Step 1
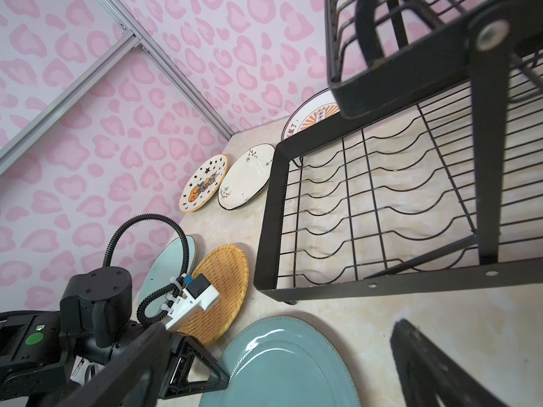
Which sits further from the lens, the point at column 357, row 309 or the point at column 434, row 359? The point at column 357, row 309.
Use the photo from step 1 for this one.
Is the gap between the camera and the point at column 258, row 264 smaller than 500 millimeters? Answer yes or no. Yes.
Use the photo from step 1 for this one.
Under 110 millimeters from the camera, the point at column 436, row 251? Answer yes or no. No.
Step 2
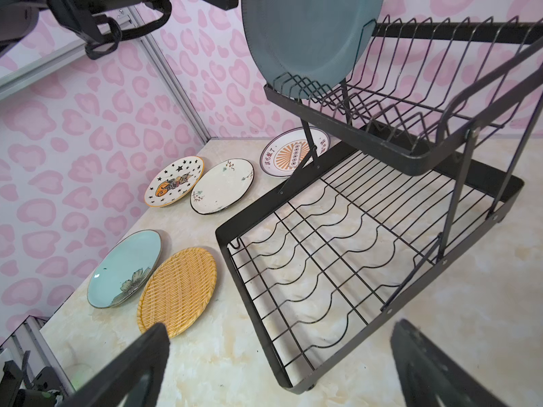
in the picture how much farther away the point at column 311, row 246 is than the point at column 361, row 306 90 millimeters.
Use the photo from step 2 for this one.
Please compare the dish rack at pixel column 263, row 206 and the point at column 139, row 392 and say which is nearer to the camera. The point at column 139, row 392.
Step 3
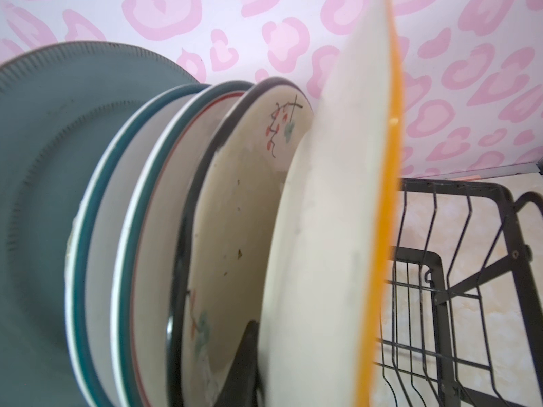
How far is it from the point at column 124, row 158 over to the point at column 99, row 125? 65 millimeters.
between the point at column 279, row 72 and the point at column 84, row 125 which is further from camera The point at column 279, row 72.
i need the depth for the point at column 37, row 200 109 millimeters.
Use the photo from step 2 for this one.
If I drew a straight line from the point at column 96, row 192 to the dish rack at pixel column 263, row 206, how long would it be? 556 millimeters.
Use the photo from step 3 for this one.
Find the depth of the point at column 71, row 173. 121 millimeters.
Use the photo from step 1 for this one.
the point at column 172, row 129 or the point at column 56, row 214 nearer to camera The point at column 56, row 214.
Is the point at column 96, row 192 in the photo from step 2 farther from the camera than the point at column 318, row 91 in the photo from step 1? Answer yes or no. Yes.
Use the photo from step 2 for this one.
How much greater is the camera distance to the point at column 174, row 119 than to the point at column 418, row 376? 787 millimeters.
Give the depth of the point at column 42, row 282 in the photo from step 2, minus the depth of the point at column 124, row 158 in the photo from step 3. 546 millimeters.
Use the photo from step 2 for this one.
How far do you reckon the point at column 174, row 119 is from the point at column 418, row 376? 950 millimeters.
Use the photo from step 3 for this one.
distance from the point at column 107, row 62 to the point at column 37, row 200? 75 millimeters.
